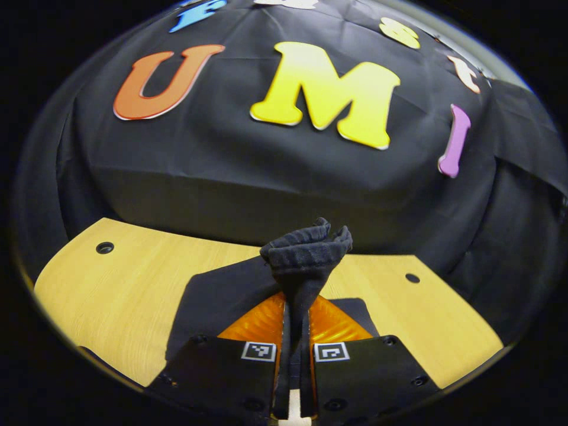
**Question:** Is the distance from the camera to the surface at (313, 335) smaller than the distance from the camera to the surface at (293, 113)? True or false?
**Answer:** true

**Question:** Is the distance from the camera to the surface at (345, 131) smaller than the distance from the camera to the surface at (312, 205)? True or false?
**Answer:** true

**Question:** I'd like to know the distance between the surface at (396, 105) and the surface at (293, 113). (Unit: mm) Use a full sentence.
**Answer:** A string stretched from the surface at (396, 105) to the surface at (293, 113) would measure 272 millimetres.

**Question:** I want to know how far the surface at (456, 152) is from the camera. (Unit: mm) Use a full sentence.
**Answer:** Measured from the camera, the surface at (456, 152) is 395 millimetres away.

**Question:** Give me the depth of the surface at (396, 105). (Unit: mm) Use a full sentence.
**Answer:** The surface at (396, 105) is at a depth of 346 millimetres.

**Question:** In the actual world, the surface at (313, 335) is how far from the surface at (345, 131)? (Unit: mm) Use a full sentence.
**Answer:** Measured in 3D, the distance from the surface at (313, 335) to the surface at (345, 131) is 422 millimetres.

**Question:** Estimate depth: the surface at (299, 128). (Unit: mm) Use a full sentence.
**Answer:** Looking through the camera, the surface at (299, 128) is about 363 millimetres away.

